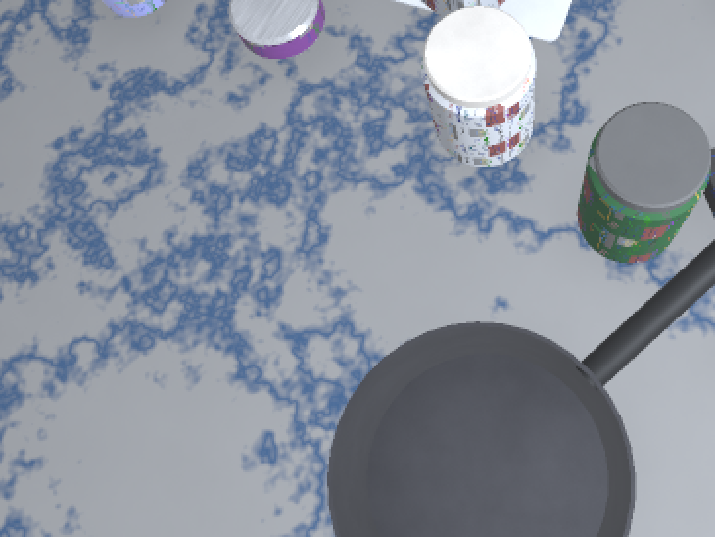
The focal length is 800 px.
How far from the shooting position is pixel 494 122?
60.3 cm

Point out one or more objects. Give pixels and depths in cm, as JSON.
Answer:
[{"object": "jar", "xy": [480, 85], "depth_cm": 57.4}, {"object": "can", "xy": [277, 12], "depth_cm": 73.5}]

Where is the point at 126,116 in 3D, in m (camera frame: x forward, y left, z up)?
(0.778, 0.215, 0.144)

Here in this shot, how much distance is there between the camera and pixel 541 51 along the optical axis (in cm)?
71.3

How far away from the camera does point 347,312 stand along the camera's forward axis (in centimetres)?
68.9

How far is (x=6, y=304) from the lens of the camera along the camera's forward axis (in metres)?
0.752

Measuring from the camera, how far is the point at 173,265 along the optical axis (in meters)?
0.731

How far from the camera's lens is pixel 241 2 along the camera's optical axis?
0.744 m

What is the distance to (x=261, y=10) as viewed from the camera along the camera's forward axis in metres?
0.738

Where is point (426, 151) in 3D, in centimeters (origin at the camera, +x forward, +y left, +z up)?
(71.1, -6.2, 10.5)

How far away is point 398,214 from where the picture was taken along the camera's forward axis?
2.302 ft
